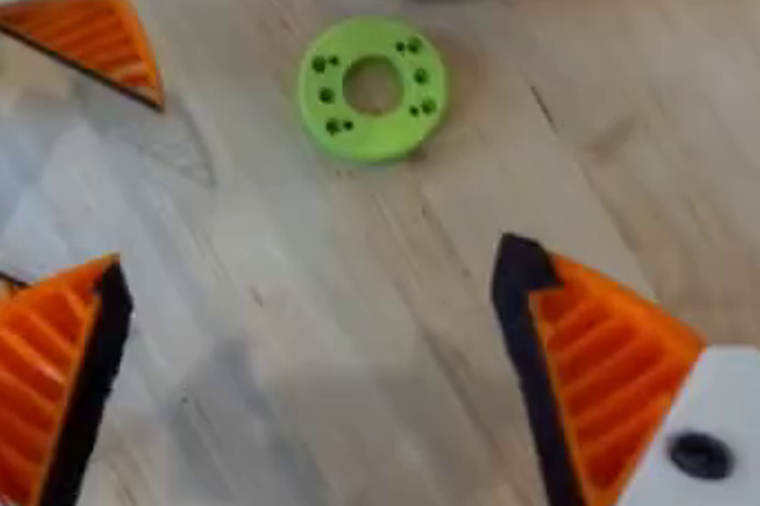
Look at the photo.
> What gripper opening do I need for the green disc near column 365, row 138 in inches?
About 3.5 inches
